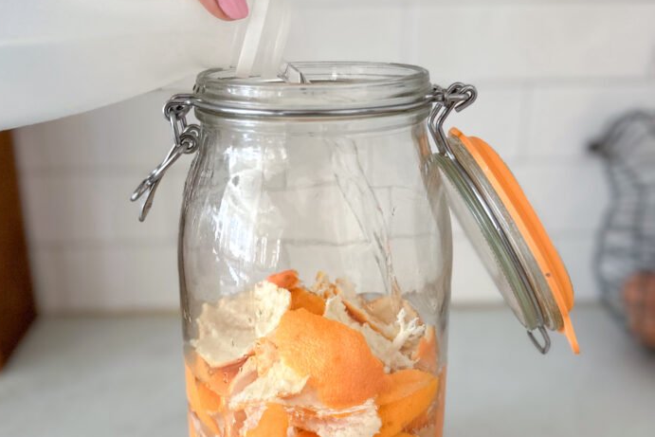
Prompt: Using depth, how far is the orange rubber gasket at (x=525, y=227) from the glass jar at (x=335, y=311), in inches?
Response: 3 in

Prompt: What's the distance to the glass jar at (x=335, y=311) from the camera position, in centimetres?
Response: 40 cm

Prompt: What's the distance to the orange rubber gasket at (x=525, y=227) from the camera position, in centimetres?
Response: 37 cm

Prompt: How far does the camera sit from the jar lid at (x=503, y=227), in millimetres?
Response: 377 mm

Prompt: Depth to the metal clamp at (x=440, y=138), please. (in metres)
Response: 0.41 m

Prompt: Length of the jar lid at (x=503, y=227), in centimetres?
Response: 12 cm

